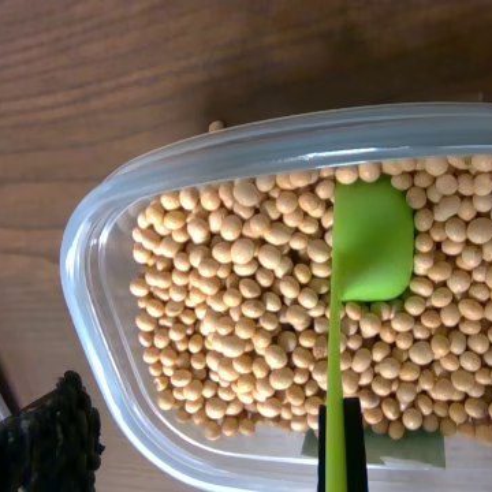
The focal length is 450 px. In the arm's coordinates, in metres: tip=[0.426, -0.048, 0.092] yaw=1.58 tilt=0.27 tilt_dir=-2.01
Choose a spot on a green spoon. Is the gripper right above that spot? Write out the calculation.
Green spoon: at (372, 267)
Going straight down, the gripper lands at: (338, 305)
Gap right in the picture ≈ 0.010 m
Gap up in the picture ≈ 0.015 m
Picture right, in the arm's axes = (cos(yaw), sin(yaw)) = (cos(1.58), sin(1.58)) = (-0.009, 1.000)
Picture up, in the arm's axes = (-sin(yaw), cos(yaw)) = (-1.000, -0.009)
Move = gap right × picture right + gap up × picture up = 0.010 × (-0.009, 1.000) + 0.015 × (-1.000, -0.009) = (-0.015, 0.010) m
Goal = tip + move = (0.426, -0.048) + (-0.015, 0.010) = (0.411, -0.038) m
Length of the move = √((-0.015)² + 0.010²) = 0.018 m
Lined up (within 0.02 m)? 0.018 < 0.02, so yes
